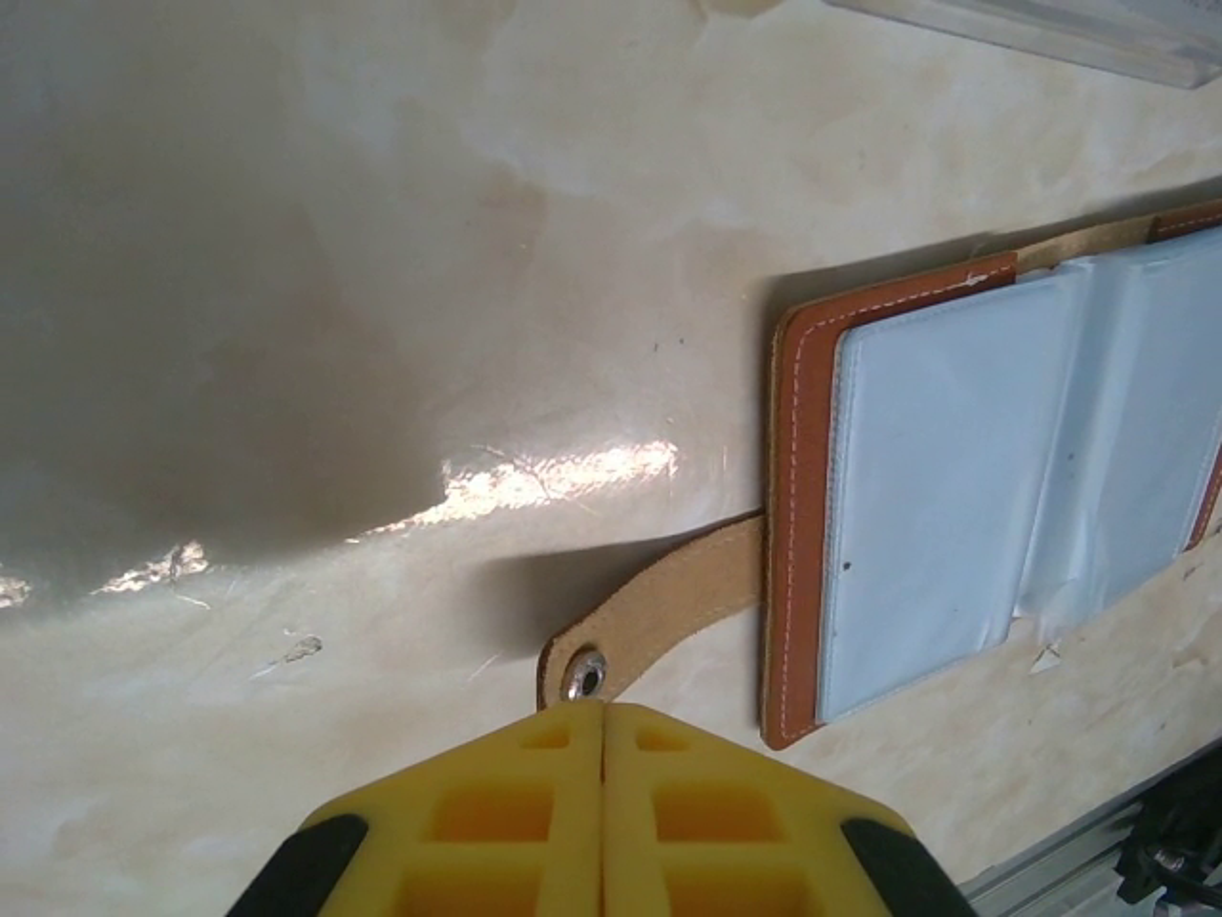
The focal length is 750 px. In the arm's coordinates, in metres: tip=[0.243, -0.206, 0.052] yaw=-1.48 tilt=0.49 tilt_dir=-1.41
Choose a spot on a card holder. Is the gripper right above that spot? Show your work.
Card holder: pixel (955, 497)
Going straight down, the gripper lands at: (493, 585)
Gap right in the picture ≈ 0.096 m
Gap up in the picture ≈ 0.000 m
Picture right, in the arm's axes = (cos(yaw), sin(yaw)) = (cos(-1.48), sin(-1.48)) = (0.091, -0.996)
Picture up, in the arm's axes = (-sin(yaw), cos(yaw)) = (0.996, 0.091)
Move = gap right * picture right + gap up * picture up = 0.096 * (0.091, -0.996) + 0.000 * (0.996, 0.091) = (0.009, -0.096) m
Goal = tip + move = (0.243, -0.206) + (0.009, -0.096) = (0.252, -0.302) m
Distance to move = sqrt(0.009^2 + (-0.096)^2) = 0.096 m
Lined up (within 0.02 m)? 0.096 >= 0.02, so no
